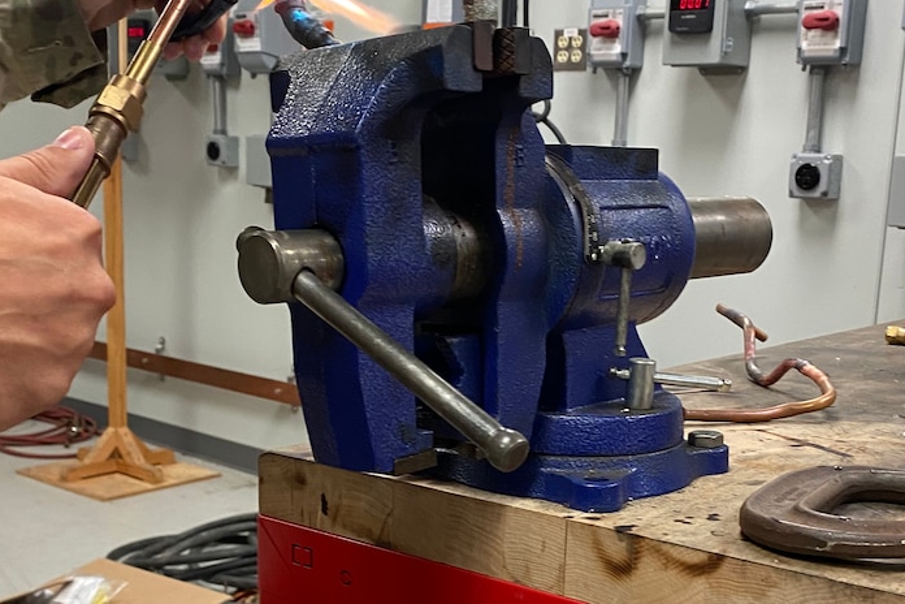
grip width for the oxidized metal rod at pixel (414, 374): 17 millimeters
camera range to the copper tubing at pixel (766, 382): 1235 millimeters
